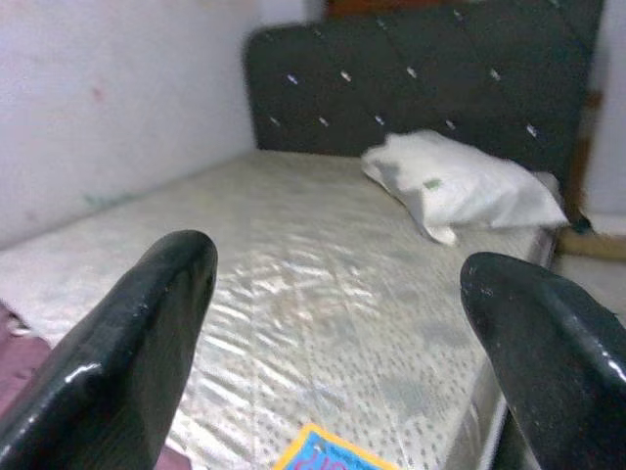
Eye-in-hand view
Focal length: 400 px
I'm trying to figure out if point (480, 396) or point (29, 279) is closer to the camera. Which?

point (480, 396)

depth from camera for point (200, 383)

616 mm

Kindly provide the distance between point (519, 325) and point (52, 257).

1219 mm

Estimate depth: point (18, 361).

666 mm

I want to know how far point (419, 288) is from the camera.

804 mm

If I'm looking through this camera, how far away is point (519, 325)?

78 mm

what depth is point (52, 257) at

1050 mm

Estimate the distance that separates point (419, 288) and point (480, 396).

259 mm

